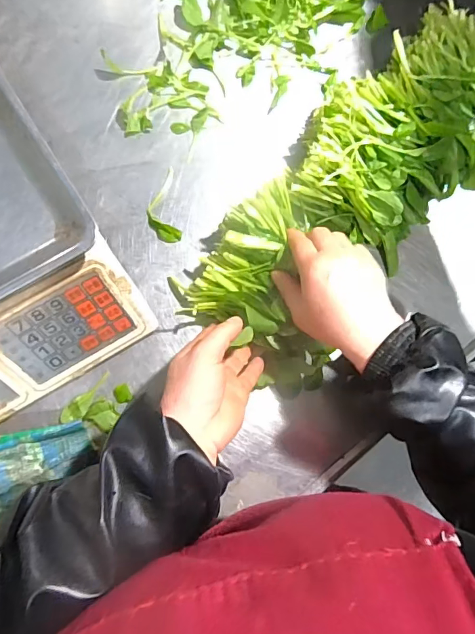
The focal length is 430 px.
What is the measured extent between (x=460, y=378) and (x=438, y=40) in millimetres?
351

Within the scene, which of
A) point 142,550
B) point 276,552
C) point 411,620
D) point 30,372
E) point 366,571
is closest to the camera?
point 411,620

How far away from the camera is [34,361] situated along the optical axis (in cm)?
39.6

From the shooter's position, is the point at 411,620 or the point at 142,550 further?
the point at 142,550

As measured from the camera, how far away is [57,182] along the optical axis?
34.1cm

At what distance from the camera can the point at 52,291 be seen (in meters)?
0.37

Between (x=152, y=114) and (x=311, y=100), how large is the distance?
0.574 feet

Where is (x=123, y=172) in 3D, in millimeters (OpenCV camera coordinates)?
(-119, -153, 463)

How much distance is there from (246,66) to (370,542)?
0.48 m

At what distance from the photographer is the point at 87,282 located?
37.7 cm

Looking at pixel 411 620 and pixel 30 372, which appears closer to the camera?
pixel 411 620

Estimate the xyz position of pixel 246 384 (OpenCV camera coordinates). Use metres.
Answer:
(0.010, 0.062, 0.399)

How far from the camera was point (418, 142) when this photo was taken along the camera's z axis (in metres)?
0.41

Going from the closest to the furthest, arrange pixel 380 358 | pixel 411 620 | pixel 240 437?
pixel 411 620 < pixel 380 358 < pixel 240 437

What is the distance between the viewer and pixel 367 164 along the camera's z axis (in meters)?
0.41

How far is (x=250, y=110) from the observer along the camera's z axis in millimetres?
473

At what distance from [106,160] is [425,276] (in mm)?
365

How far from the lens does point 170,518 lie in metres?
0.29

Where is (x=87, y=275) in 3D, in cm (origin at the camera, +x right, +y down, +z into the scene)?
(-12.5, -3.5, 37.4)

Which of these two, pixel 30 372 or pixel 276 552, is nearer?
pixel 276 552

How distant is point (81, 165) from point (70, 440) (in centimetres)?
27.4

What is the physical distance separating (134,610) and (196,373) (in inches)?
5.91

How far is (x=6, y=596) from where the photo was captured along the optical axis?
0.853ft
